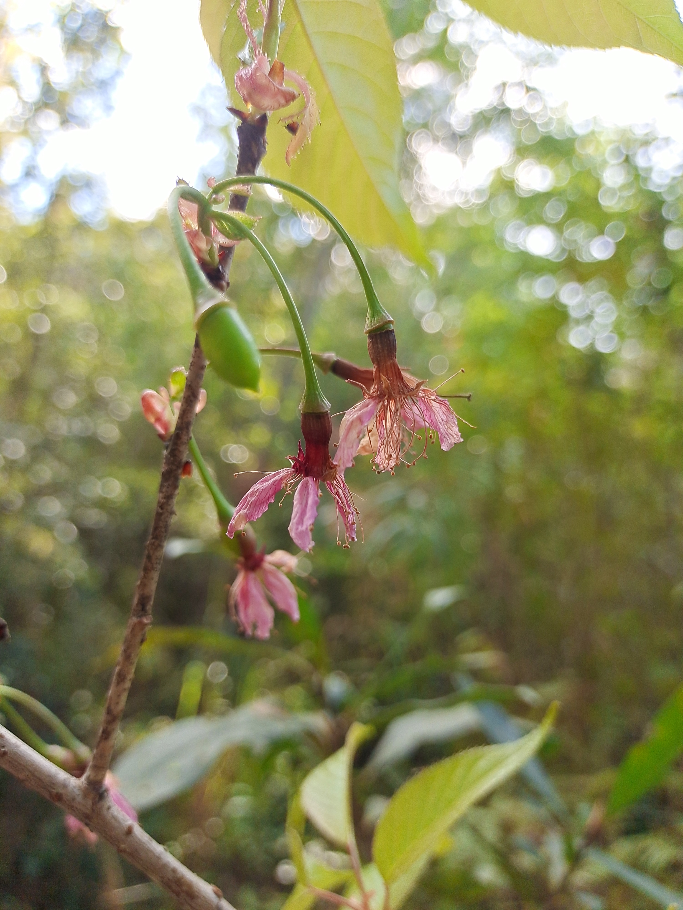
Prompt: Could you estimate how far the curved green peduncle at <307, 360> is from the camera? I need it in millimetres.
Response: 88 mm.

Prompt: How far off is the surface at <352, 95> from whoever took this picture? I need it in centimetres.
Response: 10.4 cm.

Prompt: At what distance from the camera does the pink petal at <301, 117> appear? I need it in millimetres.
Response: 102 mm.

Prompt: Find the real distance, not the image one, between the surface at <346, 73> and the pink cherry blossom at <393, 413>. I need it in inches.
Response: 2.0 in.

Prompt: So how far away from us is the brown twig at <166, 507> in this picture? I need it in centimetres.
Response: 9.2 cm.

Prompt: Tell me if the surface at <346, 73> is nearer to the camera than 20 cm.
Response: Yes.

